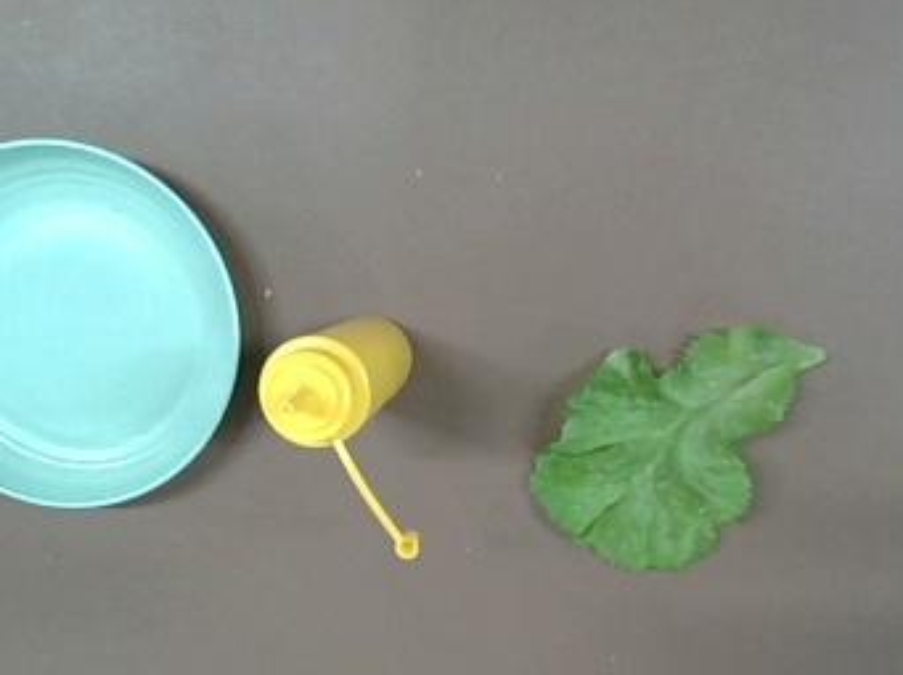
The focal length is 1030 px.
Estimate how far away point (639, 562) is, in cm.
58.1
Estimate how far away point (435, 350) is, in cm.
56.8
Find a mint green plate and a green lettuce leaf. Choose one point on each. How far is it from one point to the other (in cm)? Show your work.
Mint green plate: pixel (59, 308), depth ≈ 56.5 cm
Green lettuce leaf: pixel (642, 480), depth ≈ 56.6 cm
Difference in the image plane ≈ 33.6 cm
Depth difference = 56.6 - 56.5 = 0.1 cm
Total distance = √(difference in the image plane² + depth difference²) = √(33.6² + 0.1²) = 33.6 cm
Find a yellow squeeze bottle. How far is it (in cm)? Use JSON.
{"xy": [329, 379], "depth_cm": 41.8}
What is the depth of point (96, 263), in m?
0.559
